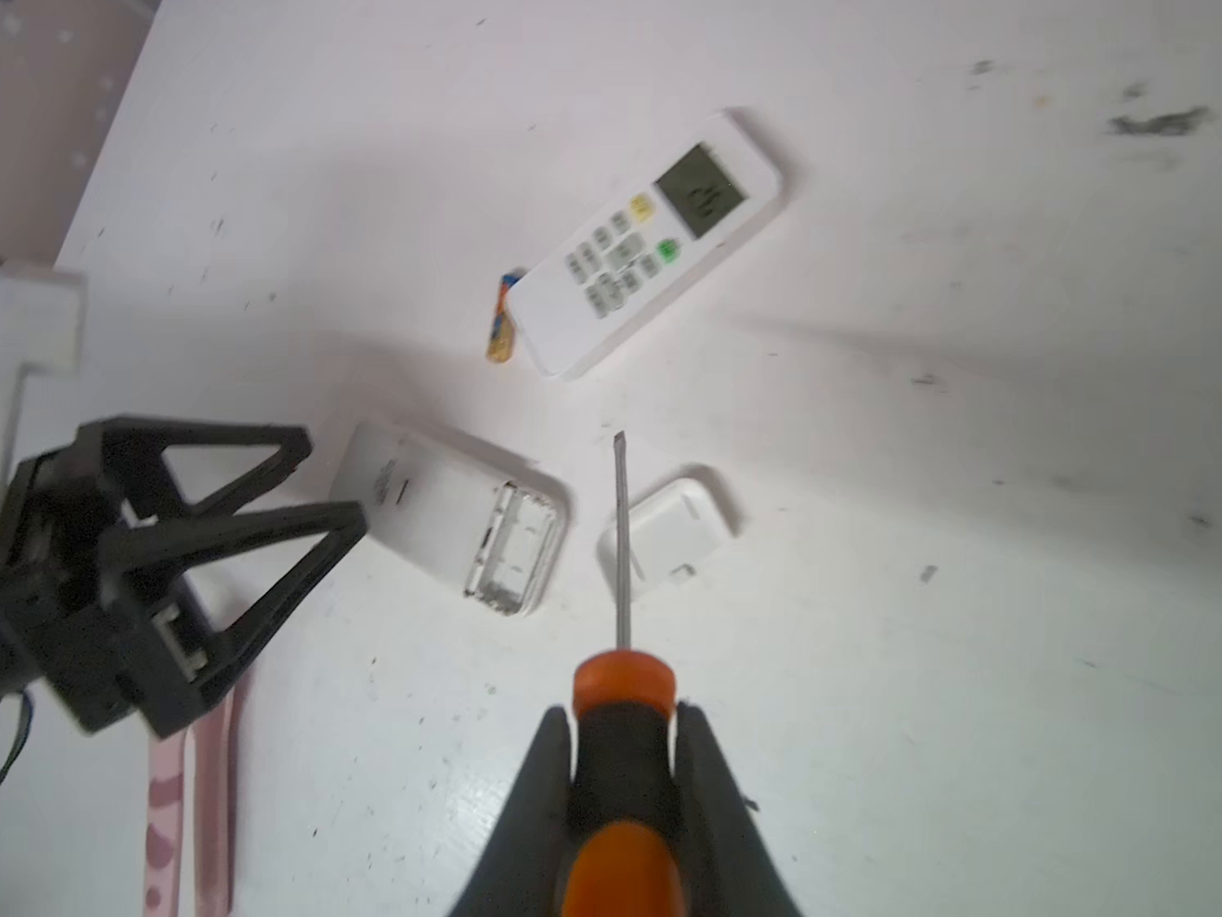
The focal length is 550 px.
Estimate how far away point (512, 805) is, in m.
0.07
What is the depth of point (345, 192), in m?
0.36
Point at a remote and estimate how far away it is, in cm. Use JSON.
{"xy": [652, 242], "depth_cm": 24.7}
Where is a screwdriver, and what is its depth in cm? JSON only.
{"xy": [624, 806], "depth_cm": 7.0}
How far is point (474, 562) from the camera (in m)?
0.24
